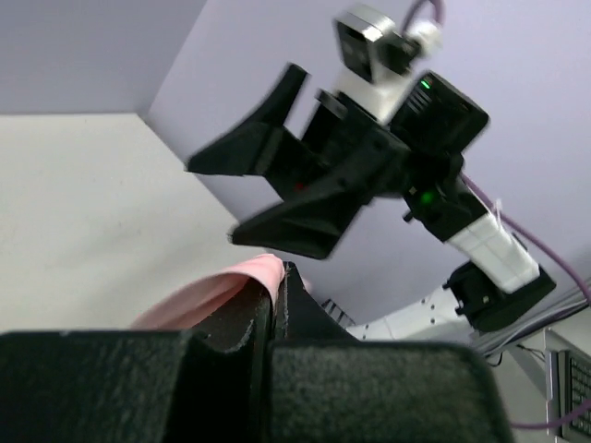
> Estimate the distance from the camera to the spot at pixel (x=193, y=125).
Approximately 949mm.
> Measured from the camera, is the spot at pixel (x=314, y=233) farther than the spot at pixel (x=586, y=224)? Yes or no?
No.
> Which is closer to where the photo was taken from, the spot at pixel (x=474, y=87) or the spot at pixel (x=174, y=18)?
The spot at pixel (x=474, y=87).
> Depth to the spot at pixel (x=138, y=19), please.
Approximately 736mm.
> How far away does the spot at pixel (x=554, y=311) sit from the point where this was shot?
Approximately 707mm.
